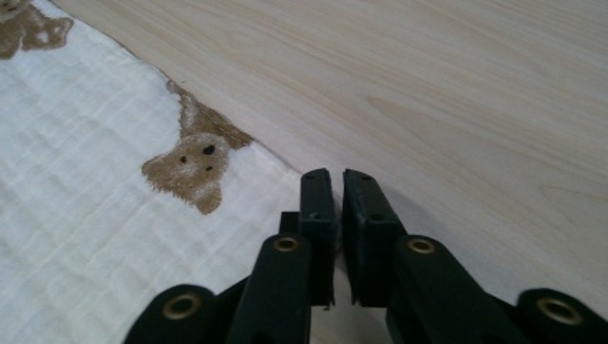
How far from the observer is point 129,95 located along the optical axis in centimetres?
15.3

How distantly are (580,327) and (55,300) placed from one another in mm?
151

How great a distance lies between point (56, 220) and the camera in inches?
5.03

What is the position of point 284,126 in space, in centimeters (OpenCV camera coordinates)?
(-0.8, -2.0, 13.6)

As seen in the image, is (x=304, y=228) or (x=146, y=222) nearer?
(x=304, y=228)

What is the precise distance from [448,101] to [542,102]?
0.122 feet

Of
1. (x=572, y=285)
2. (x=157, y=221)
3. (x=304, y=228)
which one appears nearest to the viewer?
(x=304, y=228)

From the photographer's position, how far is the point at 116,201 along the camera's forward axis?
12.8 cm

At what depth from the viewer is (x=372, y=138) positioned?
0.129 metres

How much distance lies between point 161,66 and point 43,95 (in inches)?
2.47

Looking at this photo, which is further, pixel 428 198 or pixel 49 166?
pixel 49 166

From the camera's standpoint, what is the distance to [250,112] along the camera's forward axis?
0.462ft

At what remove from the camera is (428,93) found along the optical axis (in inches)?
5.33

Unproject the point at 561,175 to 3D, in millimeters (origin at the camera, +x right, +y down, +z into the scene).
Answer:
(95, 1, 114)

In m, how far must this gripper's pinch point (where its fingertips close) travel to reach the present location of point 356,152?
0.024

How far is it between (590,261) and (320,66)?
0.126 m

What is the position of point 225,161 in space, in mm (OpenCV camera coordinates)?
(-33, -4, 131)

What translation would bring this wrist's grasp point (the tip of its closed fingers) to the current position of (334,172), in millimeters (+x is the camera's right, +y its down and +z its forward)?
(4, -6, 12)

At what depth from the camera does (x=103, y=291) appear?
0.113 m

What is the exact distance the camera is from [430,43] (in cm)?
14.8

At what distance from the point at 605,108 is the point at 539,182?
0.046 metres

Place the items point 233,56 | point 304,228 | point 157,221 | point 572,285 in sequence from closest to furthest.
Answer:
point 304,228 < point 572,285 < point 157,221 < point 233,56

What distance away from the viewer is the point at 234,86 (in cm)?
14.9

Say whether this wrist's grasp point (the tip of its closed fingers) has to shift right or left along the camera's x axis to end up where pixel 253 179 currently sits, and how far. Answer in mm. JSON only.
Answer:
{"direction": "left", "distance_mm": 29}

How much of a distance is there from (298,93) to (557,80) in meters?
0.110

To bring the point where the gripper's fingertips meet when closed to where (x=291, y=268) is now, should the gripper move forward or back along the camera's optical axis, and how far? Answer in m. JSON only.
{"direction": "back", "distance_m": 0.053}

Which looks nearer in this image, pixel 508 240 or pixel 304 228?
pixel 304 228
